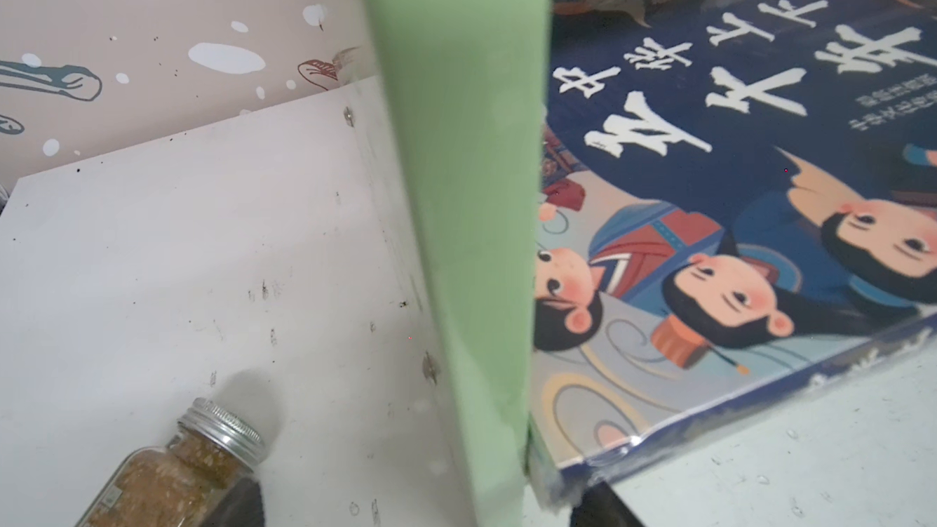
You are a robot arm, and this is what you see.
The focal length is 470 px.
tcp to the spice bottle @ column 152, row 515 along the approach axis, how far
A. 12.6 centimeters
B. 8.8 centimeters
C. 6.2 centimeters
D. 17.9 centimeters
C
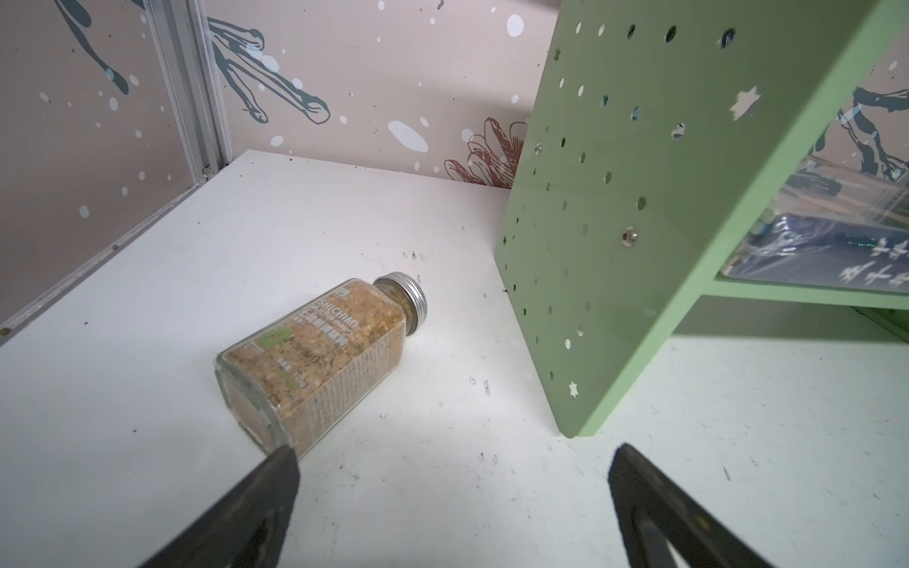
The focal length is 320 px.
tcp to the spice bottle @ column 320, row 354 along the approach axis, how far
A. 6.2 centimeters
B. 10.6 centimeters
A
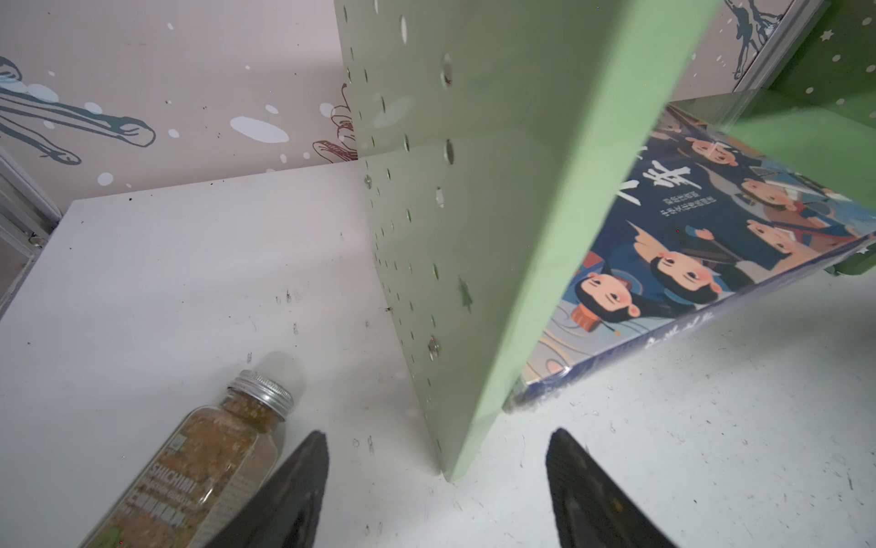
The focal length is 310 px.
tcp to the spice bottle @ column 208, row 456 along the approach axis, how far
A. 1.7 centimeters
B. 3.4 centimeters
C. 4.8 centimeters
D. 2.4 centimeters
C
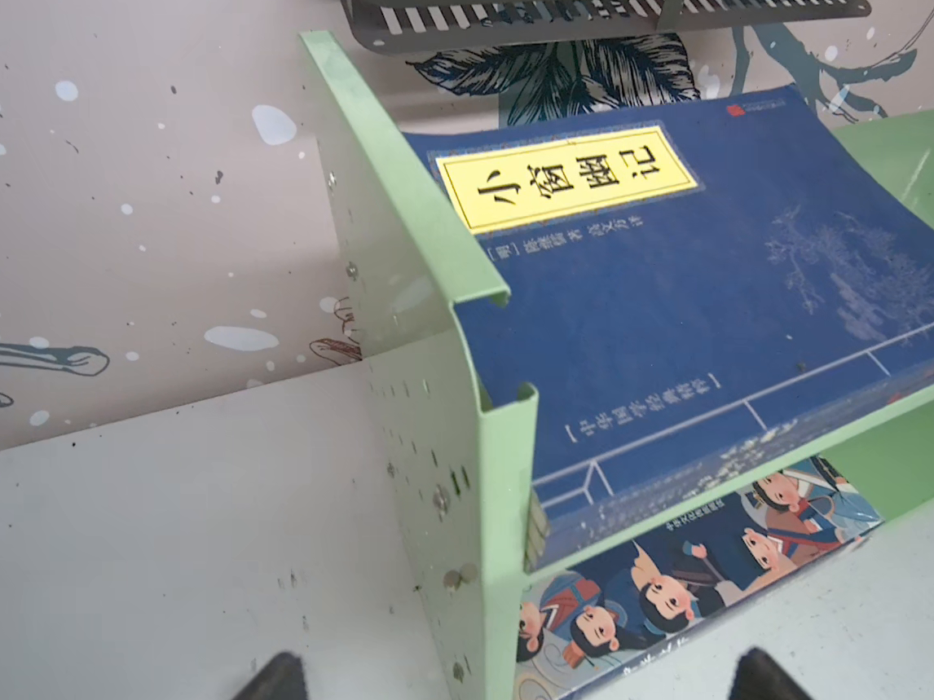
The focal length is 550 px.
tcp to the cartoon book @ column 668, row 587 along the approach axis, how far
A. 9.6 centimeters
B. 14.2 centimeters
B
